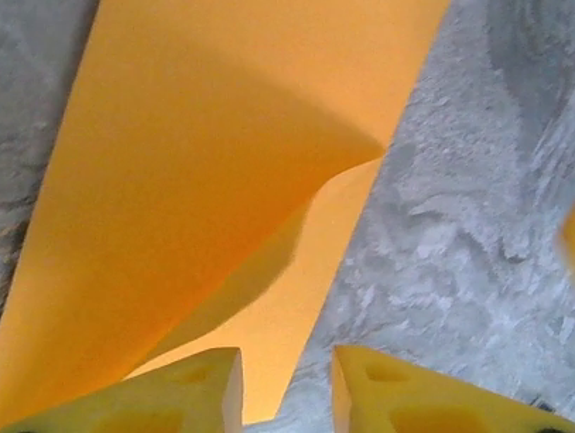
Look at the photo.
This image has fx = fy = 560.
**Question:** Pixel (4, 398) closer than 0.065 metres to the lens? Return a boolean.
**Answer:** False

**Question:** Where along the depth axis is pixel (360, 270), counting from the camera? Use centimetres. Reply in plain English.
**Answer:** Pixel (360, 270) is at a depth of 18.6 centimetres.

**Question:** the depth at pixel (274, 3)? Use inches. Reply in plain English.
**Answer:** Measured from the camera, pixel (274, 3) is 4.6 inches away.

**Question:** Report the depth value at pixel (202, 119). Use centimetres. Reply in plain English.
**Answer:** Pixel (202, 119) appears at a camera distance of 11.8 centimetres.

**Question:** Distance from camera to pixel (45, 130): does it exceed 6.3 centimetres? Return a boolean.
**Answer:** True

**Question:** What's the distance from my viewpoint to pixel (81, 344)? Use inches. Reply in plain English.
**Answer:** The distance between the lens and pixel (81, 344) is 4.9 inches.

